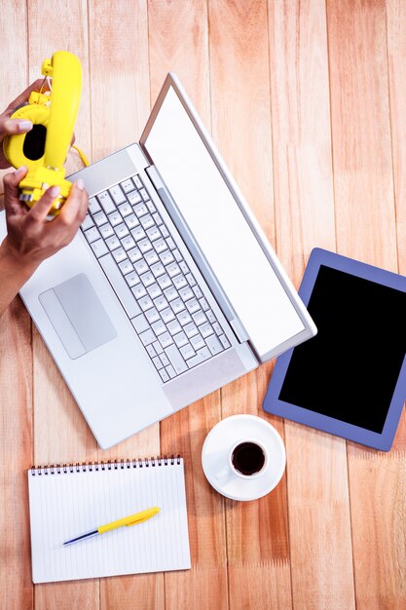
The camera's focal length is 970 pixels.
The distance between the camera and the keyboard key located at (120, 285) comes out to 132 cm.
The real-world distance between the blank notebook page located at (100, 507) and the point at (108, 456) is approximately 7 cm.
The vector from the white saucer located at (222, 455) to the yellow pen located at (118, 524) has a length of 17 cm.
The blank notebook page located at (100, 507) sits 134 cm from the camera.
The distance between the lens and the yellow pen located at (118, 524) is 133 cm.
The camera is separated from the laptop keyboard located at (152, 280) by 131 cm.
